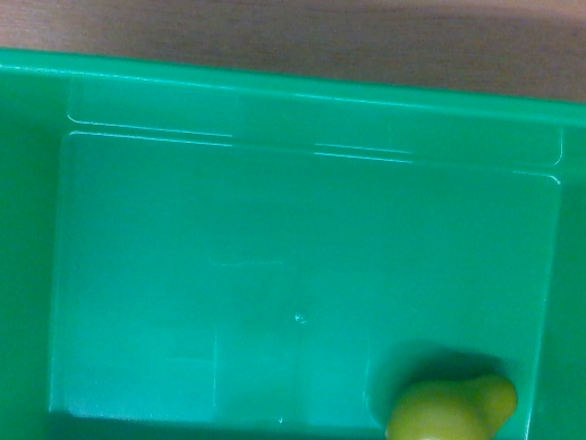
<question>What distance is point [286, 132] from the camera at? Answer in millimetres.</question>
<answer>Its depth is about 429 mm.</answer>
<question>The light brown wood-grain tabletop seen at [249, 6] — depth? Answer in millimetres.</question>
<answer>Its depth is about 458 mm.</answer>
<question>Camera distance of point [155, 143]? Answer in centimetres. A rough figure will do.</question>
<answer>Its depth is about 46 cm.</answer>
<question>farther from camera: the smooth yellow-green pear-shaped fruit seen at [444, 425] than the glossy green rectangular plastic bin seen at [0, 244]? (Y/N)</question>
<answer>Y</answer>
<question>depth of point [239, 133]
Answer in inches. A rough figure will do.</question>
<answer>Estimated at 18 in.</answer>
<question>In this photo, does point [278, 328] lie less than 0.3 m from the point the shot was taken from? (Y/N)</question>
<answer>N</answer>
